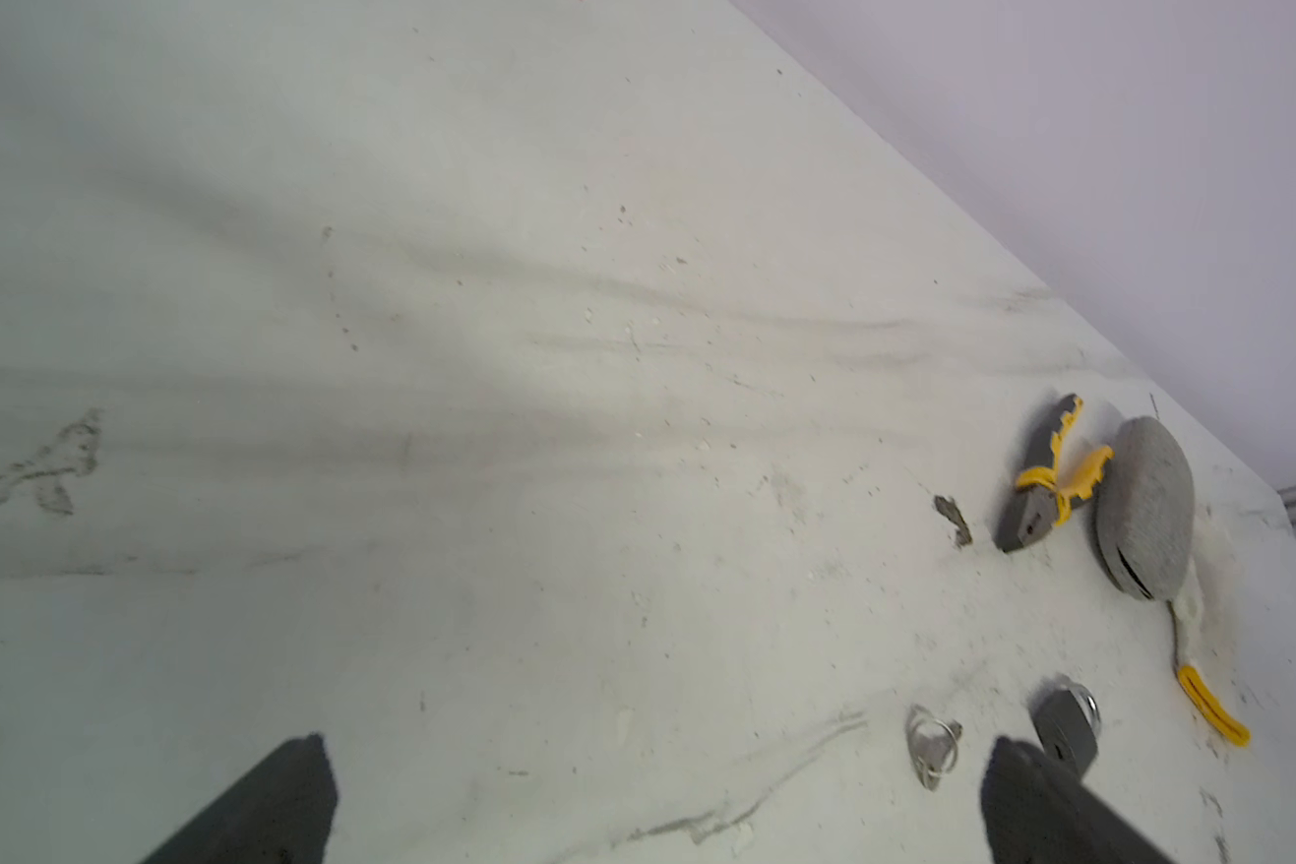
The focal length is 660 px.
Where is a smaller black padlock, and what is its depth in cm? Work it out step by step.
Position in the image: (1066, 713)
Edges: (1041, 696), (1096, 751)
Size in the image = √((1096 - 1041)² + (751 - 696)²) = 78 px
Physical size ≈ 3.8 cm
Depth = focal length · physical size / size in the image = 660 · 3.8 / 78 = 32.2 cm
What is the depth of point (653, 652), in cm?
22.9
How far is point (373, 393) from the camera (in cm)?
20.9
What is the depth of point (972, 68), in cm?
47.5
